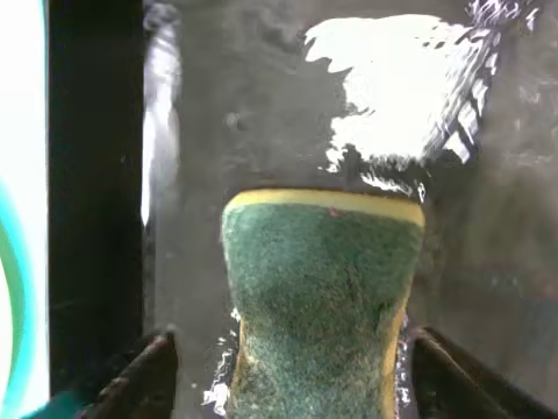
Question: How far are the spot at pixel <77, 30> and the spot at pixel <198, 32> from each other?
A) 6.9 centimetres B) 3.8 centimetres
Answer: B) 3.8 centimetres

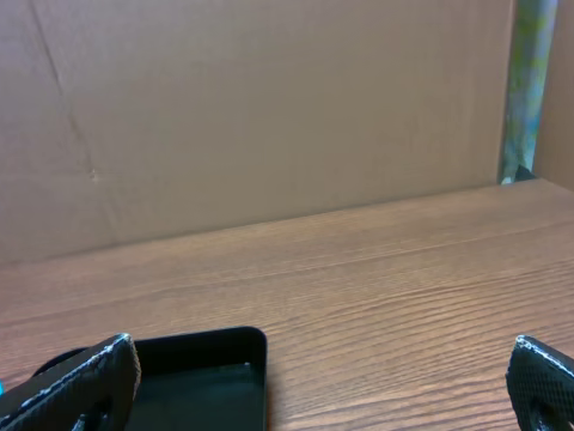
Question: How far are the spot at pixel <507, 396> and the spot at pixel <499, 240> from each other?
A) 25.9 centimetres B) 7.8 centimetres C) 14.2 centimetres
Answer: A) 25.9 centimetres

